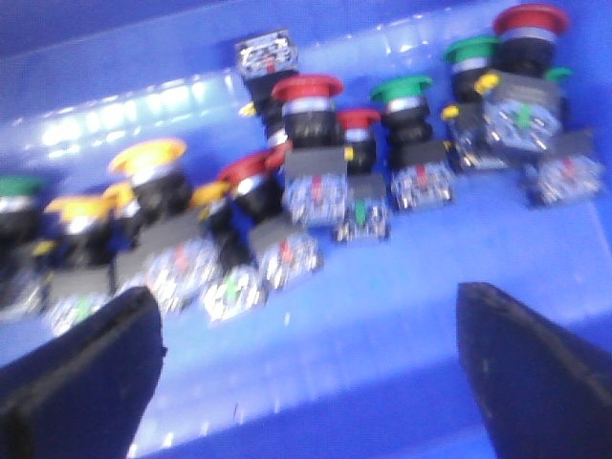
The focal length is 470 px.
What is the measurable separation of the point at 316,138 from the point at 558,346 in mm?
188

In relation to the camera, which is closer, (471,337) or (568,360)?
(568,360)

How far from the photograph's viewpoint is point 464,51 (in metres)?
0.28

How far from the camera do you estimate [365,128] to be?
10.85 inches

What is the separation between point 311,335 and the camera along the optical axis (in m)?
0.29

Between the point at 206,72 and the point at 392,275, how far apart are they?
6.94 inches

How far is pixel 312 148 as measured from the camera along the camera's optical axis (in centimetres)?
25.0

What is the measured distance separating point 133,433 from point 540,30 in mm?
260

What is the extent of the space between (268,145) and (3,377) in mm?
242

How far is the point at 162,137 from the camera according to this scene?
0.980ft

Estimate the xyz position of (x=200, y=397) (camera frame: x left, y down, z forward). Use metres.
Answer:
(0.063, 0.112, 0.280)

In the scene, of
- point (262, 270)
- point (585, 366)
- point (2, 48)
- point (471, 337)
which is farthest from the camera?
point (2, 48)

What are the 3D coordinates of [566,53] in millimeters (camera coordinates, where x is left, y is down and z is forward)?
(-151, -90, 276)

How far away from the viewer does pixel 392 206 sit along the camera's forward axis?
11.46 inches

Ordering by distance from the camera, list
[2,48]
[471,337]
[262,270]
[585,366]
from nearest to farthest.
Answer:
[585,366]
[471,337]
[262,270]
[2,48]

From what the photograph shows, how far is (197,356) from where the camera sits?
283 millimetres

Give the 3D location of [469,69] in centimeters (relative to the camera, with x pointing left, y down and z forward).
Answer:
(-9.4, -8.0, 27.3)

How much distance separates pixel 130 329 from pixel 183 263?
149 mm

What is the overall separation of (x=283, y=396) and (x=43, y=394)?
0.23m

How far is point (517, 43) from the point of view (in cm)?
24.8

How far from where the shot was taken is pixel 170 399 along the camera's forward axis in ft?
0.92

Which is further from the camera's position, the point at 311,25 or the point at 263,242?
the point at 311,25

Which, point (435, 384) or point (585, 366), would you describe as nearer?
point (585, 366)
